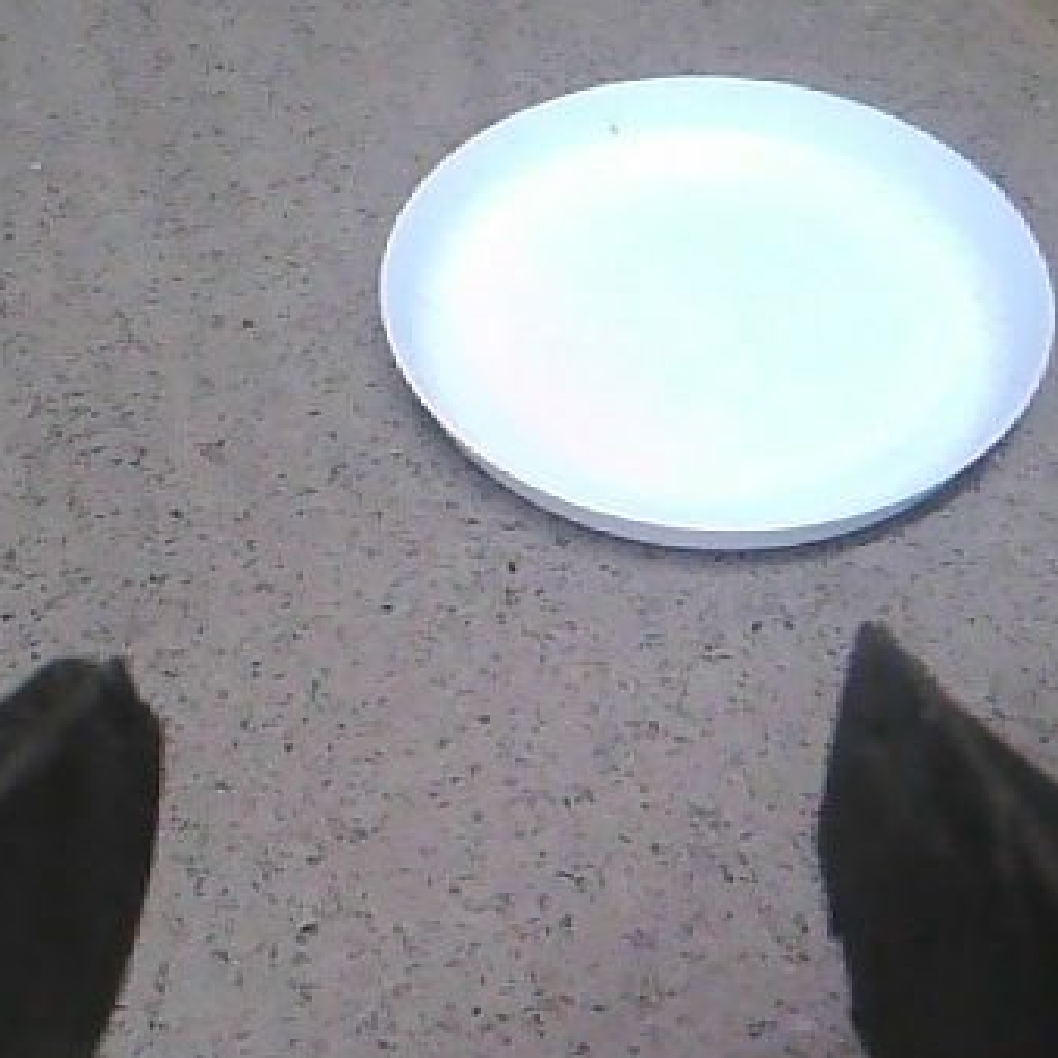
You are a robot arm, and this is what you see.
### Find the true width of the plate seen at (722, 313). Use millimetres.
181mm

